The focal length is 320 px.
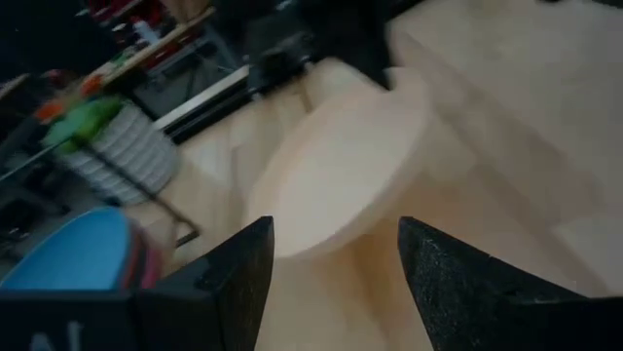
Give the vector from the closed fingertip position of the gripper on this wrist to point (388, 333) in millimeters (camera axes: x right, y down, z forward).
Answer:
(43, 90, 111)

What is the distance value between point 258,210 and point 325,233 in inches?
4.30

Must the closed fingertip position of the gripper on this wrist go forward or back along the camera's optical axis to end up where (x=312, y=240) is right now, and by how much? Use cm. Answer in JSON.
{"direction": "forward", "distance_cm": 7.6}

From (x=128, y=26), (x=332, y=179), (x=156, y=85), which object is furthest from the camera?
(x=156, y=85)

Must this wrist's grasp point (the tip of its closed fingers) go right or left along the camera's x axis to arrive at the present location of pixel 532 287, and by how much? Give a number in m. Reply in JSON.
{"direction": "right", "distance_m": 0.033}

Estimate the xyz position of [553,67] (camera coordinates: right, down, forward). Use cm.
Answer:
(23.7, -11.0, 30.9)

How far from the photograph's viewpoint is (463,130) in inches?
12.13

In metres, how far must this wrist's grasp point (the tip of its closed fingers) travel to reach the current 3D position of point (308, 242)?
0.081

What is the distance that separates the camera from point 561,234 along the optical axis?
21.3 centimetres

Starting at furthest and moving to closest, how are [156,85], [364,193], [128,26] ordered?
[156,85], [128,26], [364,193]

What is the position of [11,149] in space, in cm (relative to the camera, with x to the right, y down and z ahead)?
(-264.6, -25.3, 272.7)

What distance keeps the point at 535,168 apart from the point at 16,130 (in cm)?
382.2

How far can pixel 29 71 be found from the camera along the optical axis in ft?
10.484

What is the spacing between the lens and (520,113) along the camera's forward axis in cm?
29.1

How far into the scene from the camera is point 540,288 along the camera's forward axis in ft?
0.199

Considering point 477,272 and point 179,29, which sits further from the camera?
point 179,29

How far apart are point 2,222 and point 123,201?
3.557m

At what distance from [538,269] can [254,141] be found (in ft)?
1.244

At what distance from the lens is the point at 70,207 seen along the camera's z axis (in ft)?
9.620

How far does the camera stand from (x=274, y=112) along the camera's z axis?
1.664 ft

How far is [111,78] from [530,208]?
2.808 m

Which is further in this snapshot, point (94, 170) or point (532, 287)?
point (94, 170)

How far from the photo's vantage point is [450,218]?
0.256m

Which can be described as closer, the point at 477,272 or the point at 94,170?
the point at 477,272

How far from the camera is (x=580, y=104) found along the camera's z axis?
0.270 metres

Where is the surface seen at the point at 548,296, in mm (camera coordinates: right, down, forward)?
(43, 22, 57)

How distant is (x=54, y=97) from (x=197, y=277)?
11.542 ft
